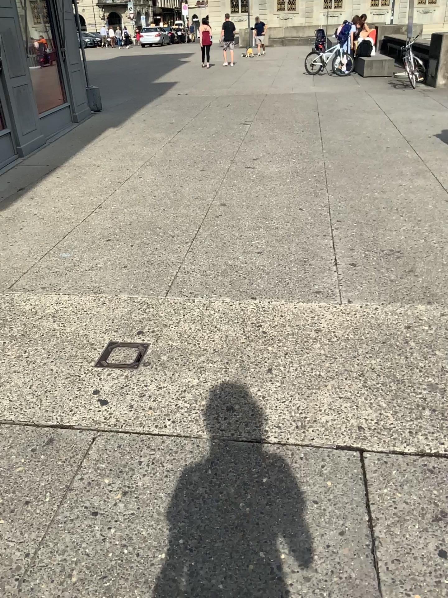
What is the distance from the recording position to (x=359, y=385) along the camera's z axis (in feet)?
7.89

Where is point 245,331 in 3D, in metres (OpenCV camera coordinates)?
(0.13, 0.23, 2.89)

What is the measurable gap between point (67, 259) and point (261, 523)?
2740mm

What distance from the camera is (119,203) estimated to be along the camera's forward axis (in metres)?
4.98

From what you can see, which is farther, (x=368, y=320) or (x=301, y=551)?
(x=368, y=320)

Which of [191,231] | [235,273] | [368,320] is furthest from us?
[191,231]

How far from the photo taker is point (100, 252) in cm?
395

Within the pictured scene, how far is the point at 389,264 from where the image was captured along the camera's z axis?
354 centimetres

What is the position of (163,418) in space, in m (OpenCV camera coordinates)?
(-0.27, 0.57, 2.25)

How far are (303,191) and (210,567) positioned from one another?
389 cm

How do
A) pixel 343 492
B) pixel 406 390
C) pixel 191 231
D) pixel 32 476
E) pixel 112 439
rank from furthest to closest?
pixel 191 231 > pixel 406 390 > pixel 112 439 > pixel 32 476 > pixel 343 492

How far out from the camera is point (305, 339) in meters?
2.80

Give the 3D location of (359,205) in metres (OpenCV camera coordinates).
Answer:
(1.25, -0.79, 4.53)

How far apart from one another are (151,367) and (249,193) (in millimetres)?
2742

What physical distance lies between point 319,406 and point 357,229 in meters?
2.20

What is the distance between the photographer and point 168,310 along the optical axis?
3.14 meters

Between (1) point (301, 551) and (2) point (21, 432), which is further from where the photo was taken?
(2) point (21, 432)

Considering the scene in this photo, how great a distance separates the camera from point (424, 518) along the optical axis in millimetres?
1722

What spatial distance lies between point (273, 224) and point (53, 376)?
2.36m

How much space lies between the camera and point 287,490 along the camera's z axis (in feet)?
6.07

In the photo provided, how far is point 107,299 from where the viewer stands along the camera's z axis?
3303mm

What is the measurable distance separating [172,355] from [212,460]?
2.71 feet

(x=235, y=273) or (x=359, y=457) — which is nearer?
(x=359, y=457)
